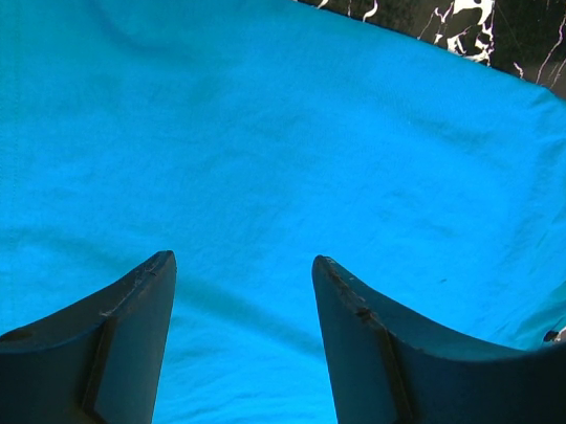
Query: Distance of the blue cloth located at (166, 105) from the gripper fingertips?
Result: 10.5 cm
